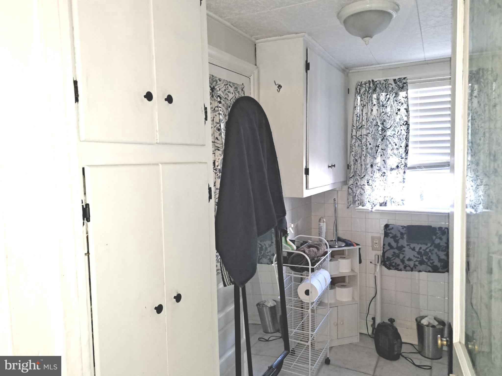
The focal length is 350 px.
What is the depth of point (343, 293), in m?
2.69
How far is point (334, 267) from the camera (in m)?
2.61
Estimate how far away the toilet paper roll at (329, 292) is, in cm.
268.9
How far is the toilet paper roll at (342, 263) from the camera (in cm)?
273.6
